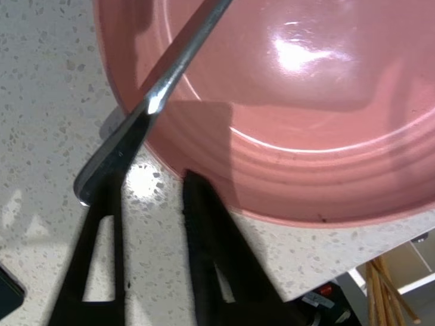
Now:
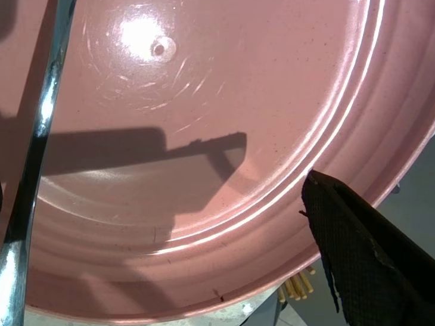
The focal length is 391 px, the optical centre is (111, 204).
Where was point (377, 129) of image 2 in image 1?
out of view
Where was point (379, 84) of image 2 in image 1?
out of view
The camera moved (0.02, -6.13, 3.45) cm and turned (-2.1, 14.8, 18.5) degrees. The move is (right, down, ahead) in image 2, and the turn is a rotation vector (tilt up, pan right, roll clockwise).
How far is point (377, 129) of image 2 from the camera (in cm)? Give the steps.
In image 1: out of view, so can't triangulate
Depth ≈ 14.7 cm
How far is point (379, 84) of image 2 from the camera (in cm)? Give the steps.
In image 1: out of view, so can't triangulate
Depth ≈ 14.4 cm
